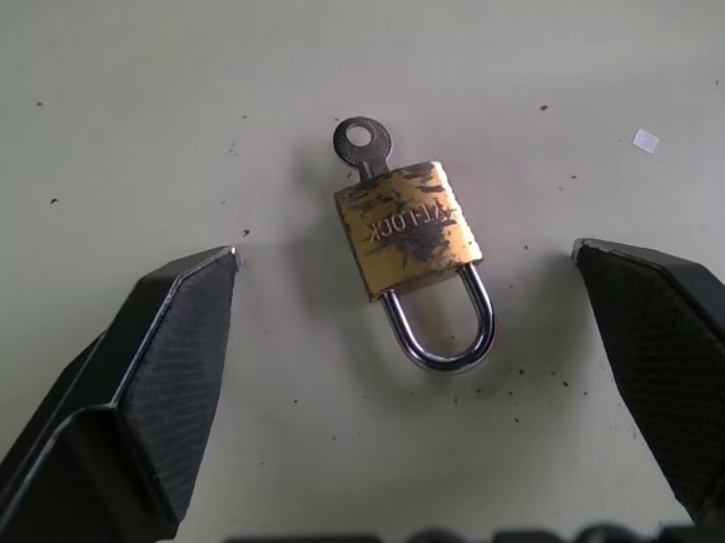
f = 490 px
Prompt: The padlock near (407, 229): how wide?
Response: 0.023 m.

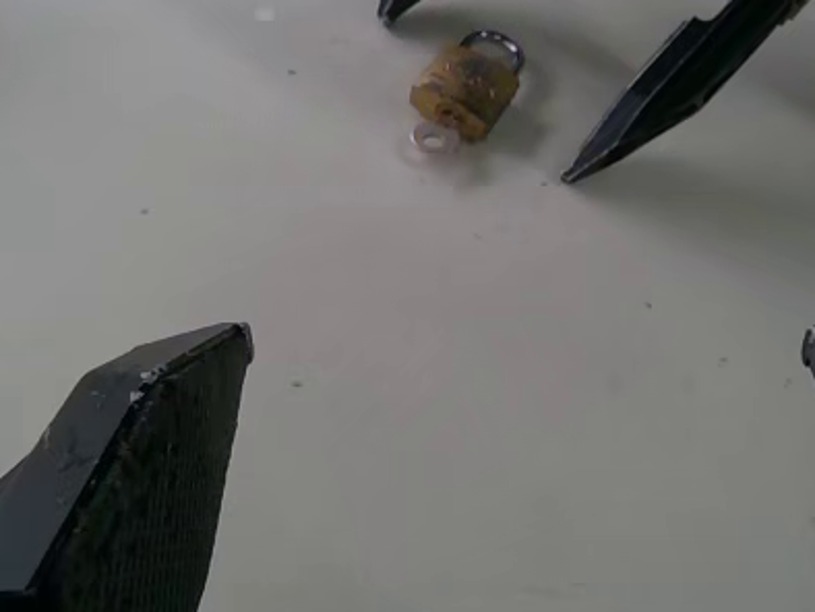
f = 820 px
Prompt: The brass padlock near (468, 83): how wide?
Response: 0.024 m.

